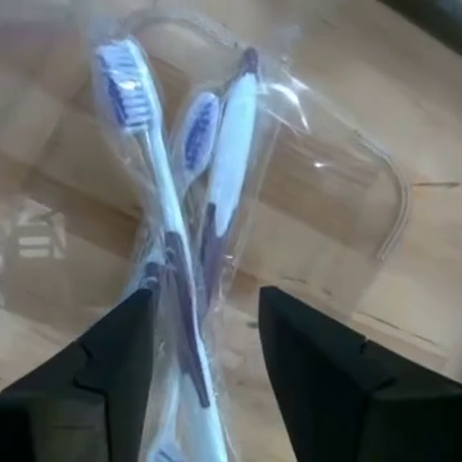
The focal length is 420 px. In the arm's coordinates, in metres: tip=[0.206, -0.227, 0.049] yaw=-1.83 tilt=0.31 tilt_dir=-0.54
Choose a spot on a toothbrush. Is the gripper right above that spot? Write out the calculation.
Toothbrush: at (127, 78)
Spot straight below the gripper: (199, 282)
Offset right in the picture ≈ -0.023 m
Offset up in the picture ≈ 0.068 m
Picture right, in the arm's axes = (cos(yaw), sin(yaw)) = (cos(-1.83), sin(-1.83)) = (-0.256, -0.967)
Picture up, in the arm's axes = (-sin(yaw), cos(yaw)) = (0.967, -0.256)
Move = offset right * picture right + offset up * picture up = -0.023 * (-0.256, -0.967) + 0.068 * (0.967, -0.256) = (0.072, 0.005) m
Goal = tip + move = (0.206, -0.227) + (0.072, 0.005) = (0.278, -0.222) m
Distance to move = sqrt(0.072^2 + 0.005^2) = 0.072 m
Lined up (within 0.02 m)? 0.072 >= 0.02, so no
